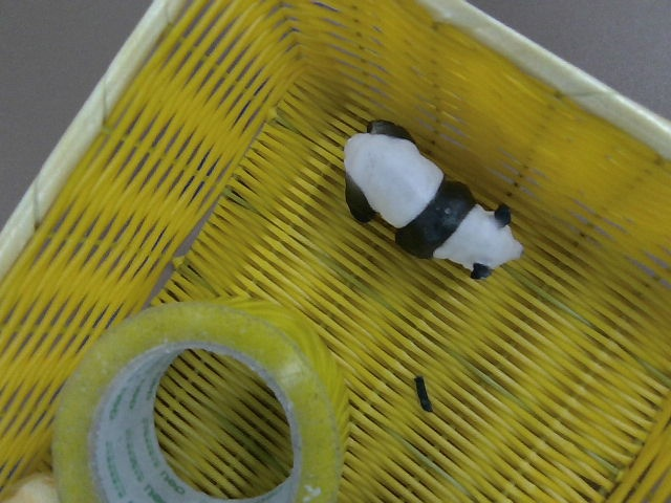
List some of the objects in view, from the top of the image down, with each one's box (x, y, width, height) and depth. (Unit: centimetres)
1. yellow woven basket: [0, 0, 671, 502], 22.6 cm
2. small black plastic piece: [367, 119, 48, 25], 20.6 cm
3. panda figurine: [344, 121, 179, 159], 18.3 cm
4. small black plastic piece: [345, 175, 30, 48], 21.3 cm
5. small black plastic piece: [395, 179, 80, 79], 18.4 cm
6. small black plastic piece: [494, 204, 18, 23], 18.6 cm
7. small black plastic piece: [471, 263, 21, 17], 18.6 cm
8. clear yellow tape roll: [53, 301, 295, 202], 19.7 cm
9. small black plastic piece: [414, 376, 19, 36], 22.2 cm

